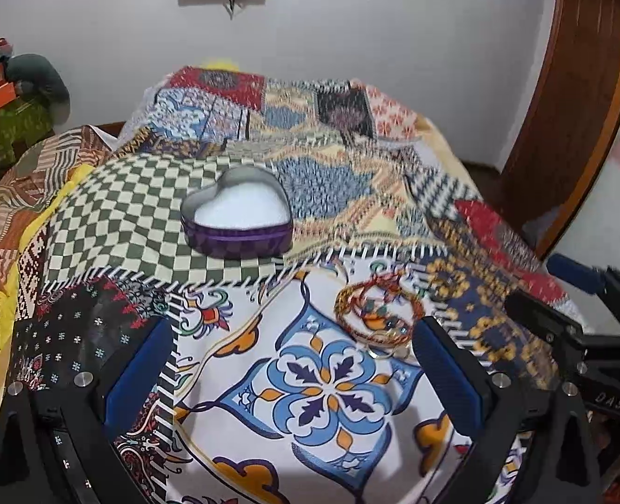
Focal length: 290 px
Input: Check: the point at 235,25 nearer than 500 millimeters to camera?
Output: no
Input: Range to the point at 352,384, in millimeters?
Output: 144
Input: So is the point at 495,103 further from the camera than 800 millimeters, would you say?
Output: yes
Input: What's the z-distance of the point at 196,29 from the camera, in millimeters?
Output: 964
Input: How much greater is the camera distance to the point at 408,148 than to the point at 351,469, in millimeters?
Output: 521
Input: Tell me the distance between the camera and the point at 131,196. Give it in millimeters.
Output: 250
Input: The point at 352,384 to the point at 495,103, how far, in millimeters?
Output: 2164
